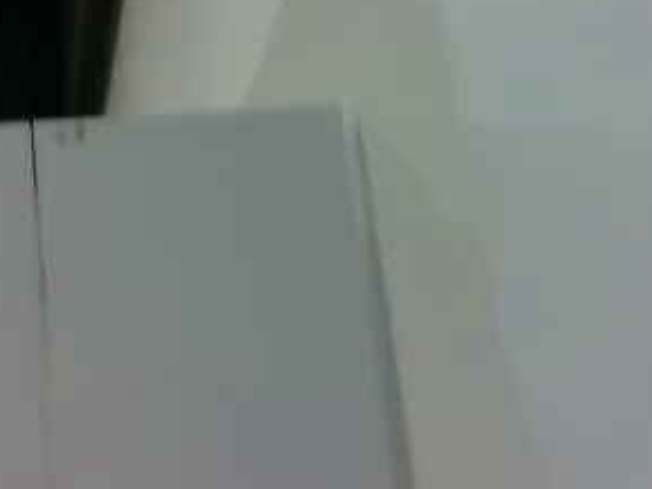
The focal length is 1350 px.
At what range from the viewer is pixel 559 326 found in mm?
999

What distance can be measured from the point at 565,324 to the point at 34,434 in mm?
649

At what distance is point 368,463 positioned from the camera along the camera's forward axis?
4.728ft

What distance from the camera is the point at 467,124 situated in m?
1.140

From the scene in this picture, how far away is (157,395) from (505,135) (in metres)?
0.551

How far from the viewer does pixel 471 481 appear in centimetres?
122.1

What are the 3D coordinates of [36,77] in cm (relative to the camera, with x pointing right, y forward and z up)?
(-97.5, 459.7, 56.5)

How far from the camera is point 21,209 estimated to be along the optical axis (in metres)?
1.476

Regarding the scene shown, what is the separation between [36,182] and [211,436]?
33.5 cm

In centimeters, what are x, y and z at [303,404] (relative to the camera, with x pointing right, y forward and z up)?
(-2.3, 145.2, -16.9)

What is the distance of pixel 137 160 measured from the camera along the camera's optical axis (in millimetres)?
1506

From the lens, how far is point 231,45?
6.905ft

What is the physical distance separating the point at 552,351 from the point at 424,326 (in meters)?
0.319

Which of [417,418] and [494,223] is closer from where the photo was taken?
[494,223]

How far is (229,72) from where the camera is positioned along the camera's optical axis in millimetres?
2106

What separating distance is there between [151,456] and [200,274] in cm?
19.8

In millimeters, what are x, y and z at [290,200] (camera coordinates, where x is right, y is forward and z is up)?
(-40, 1514, 49)

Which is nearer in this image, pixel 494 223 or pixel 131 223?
pixel 494 223

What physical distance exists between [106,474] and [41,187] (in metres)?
0.316

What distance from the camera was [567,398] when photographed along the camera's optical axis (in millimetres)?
994

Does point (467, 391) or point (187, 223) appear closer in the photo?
point (467, 391)
